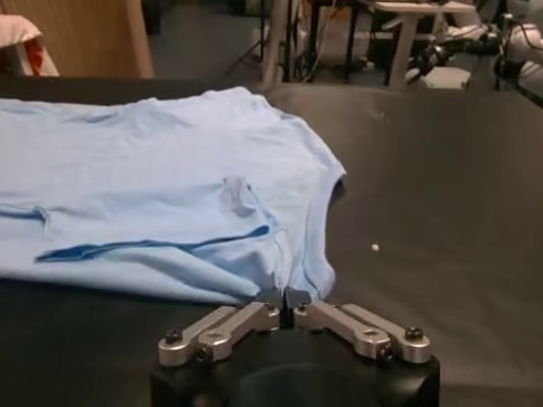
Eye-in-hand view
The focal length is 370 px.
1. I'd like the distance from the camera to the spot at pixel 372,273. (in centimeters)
26.4 centimeters
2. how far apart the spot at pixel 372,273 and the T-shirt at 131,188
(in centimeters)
22.1 centimeters
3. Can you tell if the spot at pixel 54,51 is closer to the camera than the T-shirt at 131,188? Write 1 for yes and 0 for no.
0
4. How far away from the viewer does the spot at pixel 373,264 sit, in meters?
0.270 meters
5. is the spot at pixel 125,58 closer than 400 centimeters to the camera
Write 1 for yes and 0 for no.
1
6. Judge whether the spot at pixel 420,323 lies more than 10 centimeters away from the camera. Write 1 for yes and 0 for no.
1
